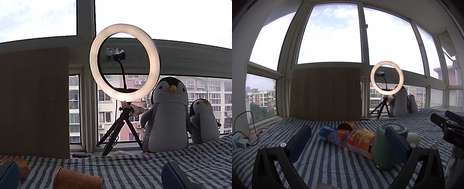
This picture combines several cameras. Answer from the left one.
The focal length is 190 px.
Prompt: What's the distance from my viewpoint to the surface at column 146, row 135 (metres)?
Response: 0.685 metres

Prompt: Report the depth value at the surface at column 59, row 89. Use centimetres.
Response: 62.6 centimetres

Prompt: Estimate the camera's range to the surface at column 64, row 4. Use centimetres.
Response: 71.2 centimetres

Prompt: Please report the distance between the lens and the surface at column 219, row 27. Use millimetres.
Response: 850 millimetres

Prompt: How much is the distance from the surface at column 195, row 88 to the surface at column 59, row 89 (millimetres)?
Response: 598 millimetres

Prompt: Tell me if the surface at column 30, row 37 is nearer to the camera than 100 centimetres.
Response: yes

